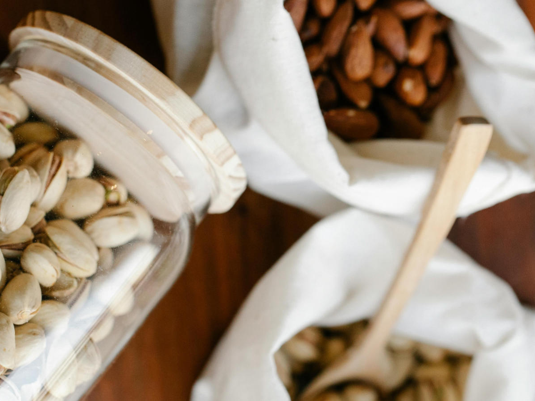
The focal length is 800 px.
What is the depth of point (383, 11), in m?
0.326
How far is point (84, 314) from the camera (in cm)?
24.6
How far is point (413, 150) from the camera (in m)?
0.308
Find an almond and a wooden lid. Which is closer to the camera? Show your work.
Almond: at (358, 52), depth: about 31.6 cm
Wooden lid: at (143, 92), depth: about 23.5 cm
Depths: 23.5 < 31.6
Answer: wooden lid
